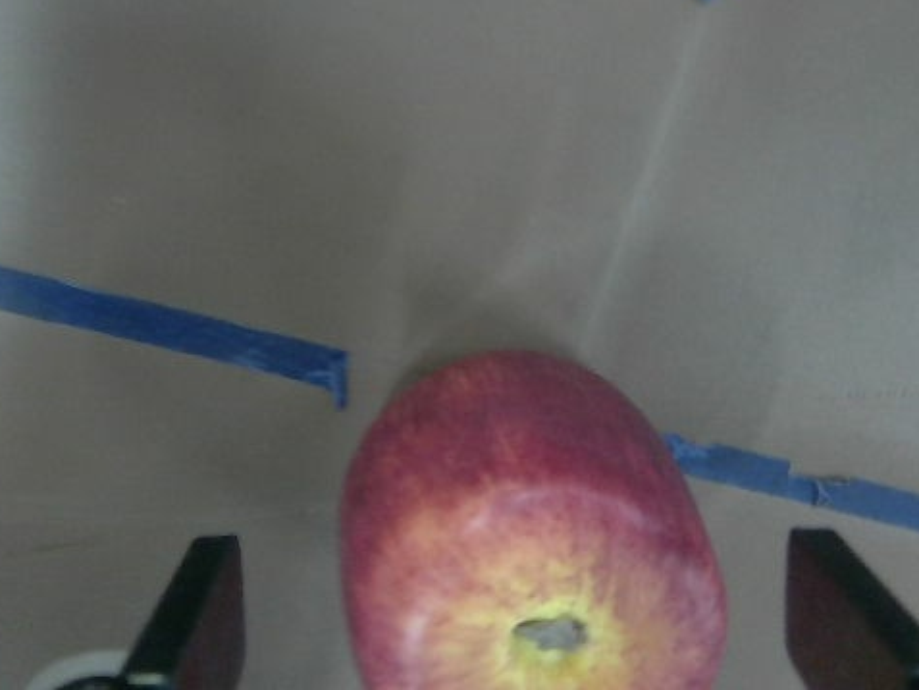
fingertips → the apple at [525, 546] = 13 mm
